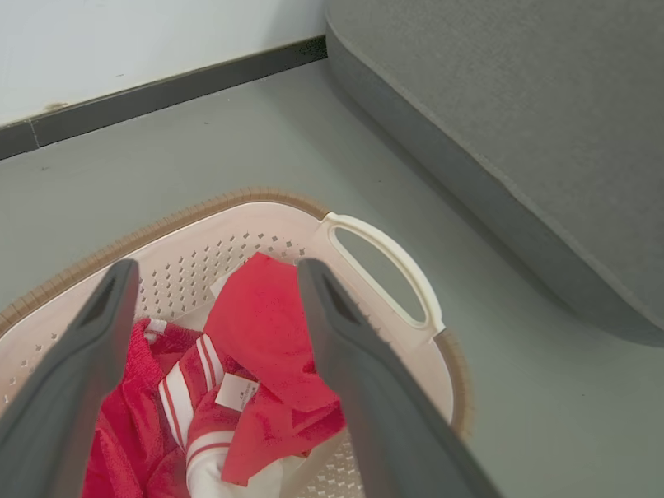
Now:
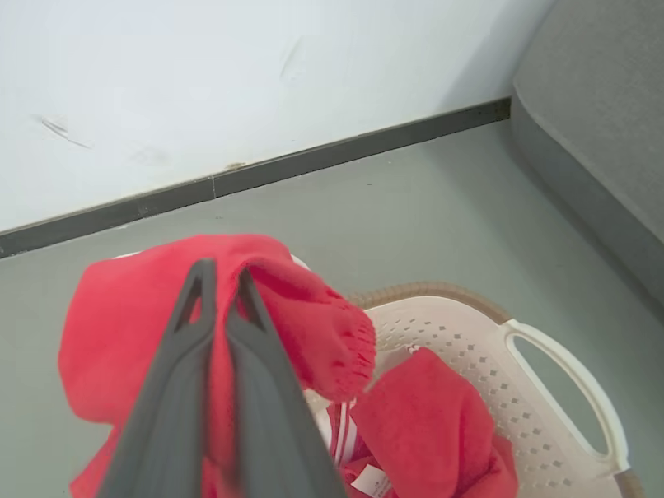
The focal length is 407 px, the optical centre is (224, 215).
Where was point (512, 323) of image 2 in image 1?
[331, 216]
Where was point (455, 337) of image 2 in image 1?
[288, 246]
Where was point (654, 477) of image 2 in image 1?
[470, 348]
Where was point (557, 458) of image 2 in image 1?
[386, 339]
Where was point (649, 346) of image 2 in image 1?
[454, 239]
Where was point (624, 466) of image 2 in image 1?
[440, 327]
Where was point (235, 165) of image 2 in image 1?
[55, 105]
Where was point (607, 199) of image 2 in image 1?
[409, 111]
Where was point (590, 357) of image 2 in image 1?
[409, 255]
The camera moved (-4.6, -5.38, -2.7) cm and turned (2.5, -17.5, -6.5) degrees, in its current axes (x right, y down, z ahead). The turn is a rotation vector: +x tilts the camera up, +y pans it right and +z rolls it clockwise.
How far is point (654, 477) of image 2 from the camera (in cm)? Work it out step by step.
Same point in image 1: (470, 348)
Lens distortion: too large to triangulate
Depth ~ 35.5 cm
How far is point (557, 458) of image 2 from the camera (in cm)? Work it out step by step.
Same point in image 1: (386, 339)
Lens distortion: too large to triangulate
Depth ~ 27.9 cm
